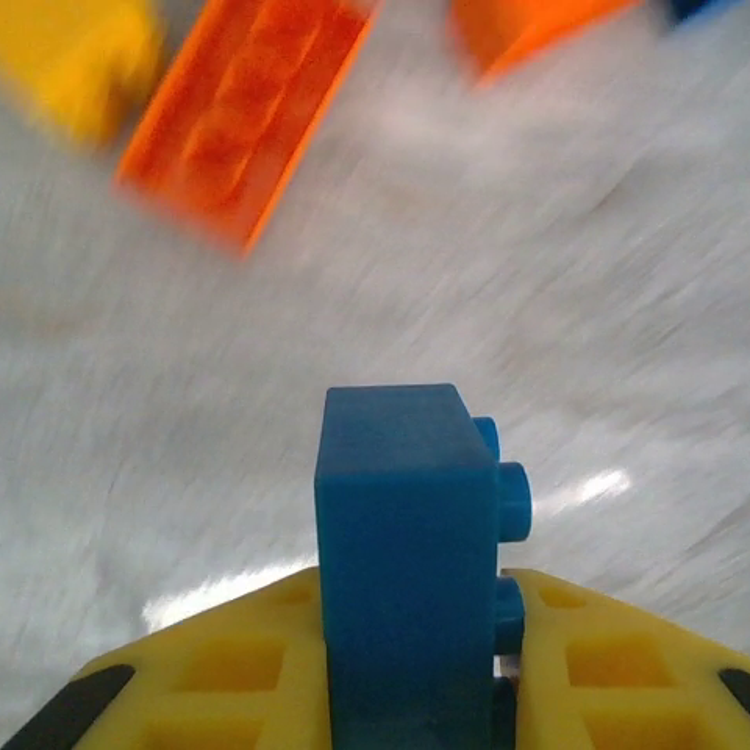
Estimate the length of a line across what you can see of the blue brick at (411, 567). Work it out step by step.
Actual span ≈ 1.8 cm
Edges: (321, 567), (496, 567)
Span in pixels = 496 - 321 = 175 px
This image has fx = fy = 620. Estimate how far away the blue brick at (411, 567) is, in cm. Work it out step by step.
Depth = focal length * actual span / span in pixels = 620 * 1.8 / 175 = 6.4 cm
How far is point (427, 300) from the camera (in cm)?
17.1
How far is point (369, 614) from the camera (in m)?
0.065
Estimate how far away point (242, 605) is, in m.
0.077
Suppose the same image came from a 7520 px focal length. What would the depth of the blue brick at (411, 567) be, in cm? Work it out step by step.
Depth = focal length * actual span / span in pixels = 7520 * 1.8 / 175 = 77.3 cm
